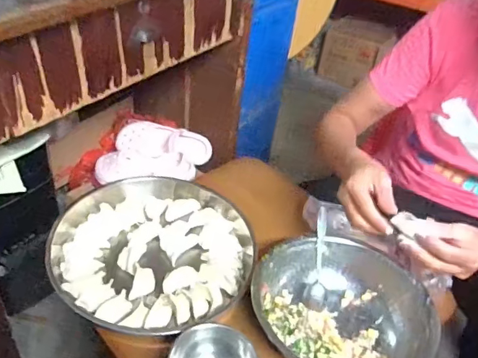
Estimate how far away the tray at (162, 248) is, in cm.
75.1
